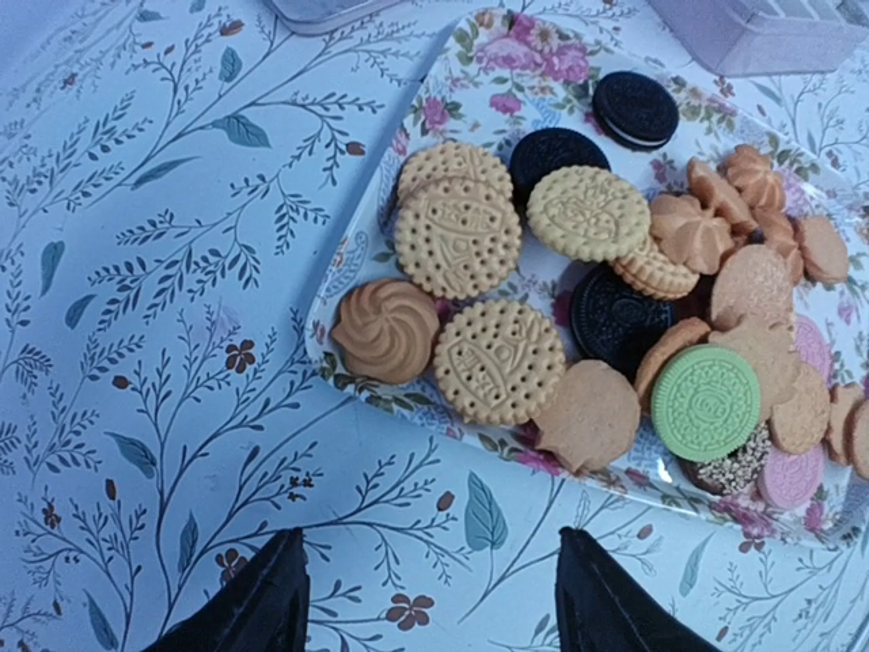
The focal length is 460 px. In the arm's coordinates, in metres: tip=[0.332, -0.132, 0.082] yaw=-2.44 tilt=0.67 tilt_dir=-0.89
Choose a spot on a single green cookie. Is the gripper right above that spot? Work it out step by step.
Single green cookie: at (704, 400)
Going straight down, the gripper lands at: (429, 498)
Error right in the picture ≈ 0.100 m
Error up in the picture ≈ 0.035 m
Picture right, in the arm's axes = (cos(yaw), sin(yaw)) = (cos(-2.44), sin(-2.44)) = (-0.764, -0.645)
Picture up, in the arm's axes = (-sin(yaw), cos(yaw)) = (0.645, -0.764)
Move = error right × picture right + error up × picture up = 0.100 × (-0.764, -0.645) + 0.035 × (0.645, -0.764) = (-0.054, -0.091) m
Target = tip + move = (0.332, -0.132) + (-0.054, -0.091) = (0.278, -0.223) m
Distance to move = √((-0.054)² + (-0.091)²) = 0.106 m
Lined up (within 0.02 m)? 0.106 ≥ 0.02, so no
